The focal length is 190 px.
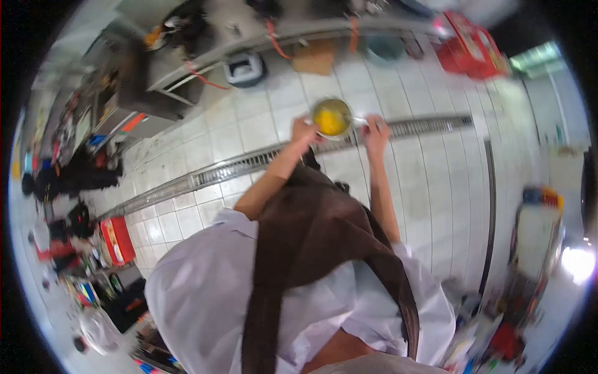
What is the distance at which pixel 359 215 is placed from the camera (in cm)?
29.7

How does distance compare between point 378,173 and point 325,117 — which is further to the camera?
point 325,117

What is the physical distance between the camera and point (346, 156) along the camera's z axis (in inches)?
59.60

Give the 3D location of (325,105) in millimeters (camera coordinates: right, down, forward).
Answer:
(67, -272, 538)

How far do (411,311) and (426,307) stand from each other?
1.06 inches

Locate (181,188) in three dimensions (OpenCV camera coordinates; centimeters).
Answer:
(-119.4, -6.1, 161.1)

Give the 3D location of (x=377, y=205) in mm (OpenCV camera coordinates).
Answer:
(192, 30, 471)

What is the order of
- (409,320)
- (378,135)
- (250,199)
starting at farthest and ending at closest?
1. (378,135)
2. (250,199)
3. (409,320)

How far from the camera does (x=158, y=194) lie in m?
1.62

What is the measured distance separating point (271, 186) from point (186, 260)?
11.74 inches

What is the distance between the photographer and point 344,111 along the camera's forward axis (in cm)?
53.9

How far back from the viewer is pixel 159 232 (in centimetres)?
167.1

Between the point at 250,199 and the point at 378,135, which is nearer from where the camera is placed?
the point at 250,199

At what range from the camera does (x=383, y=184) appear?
47.4 centimetres

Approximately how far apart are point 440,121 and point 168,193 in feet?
9.22

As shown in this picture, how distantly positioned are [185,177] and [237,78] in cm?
103.4

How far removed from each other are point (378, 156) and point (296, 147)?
0.722 ft

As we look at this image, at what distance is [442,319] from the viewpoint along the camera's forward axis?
0.16m

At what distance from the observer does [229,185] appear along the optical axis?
1563 mm

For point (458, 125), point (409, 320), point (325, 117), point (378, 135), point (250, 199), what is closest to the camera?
point (409, 320)

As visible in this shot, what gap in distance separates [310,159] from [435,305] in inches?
55.82

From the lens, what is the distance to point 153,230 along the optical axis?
165.0cm

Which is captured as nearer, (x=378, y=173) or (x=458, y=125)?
(x=378, y=173)
